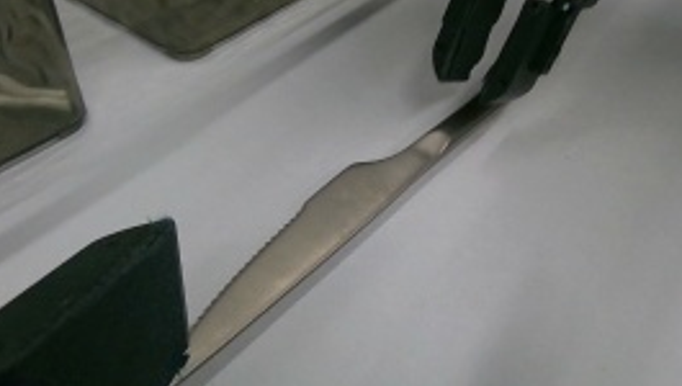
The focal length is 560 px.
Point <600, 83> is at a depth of 250 mm.
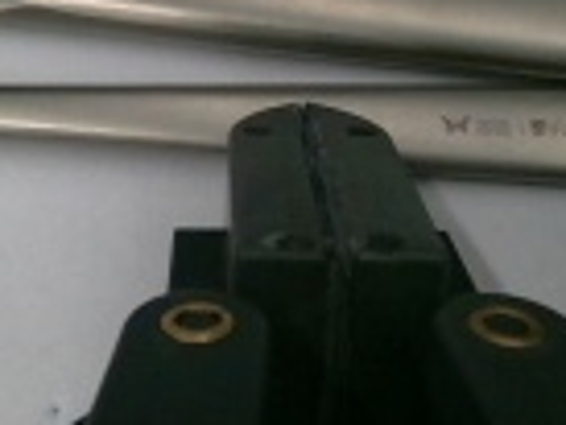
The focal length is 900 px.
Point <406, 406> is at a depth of 76 mm.
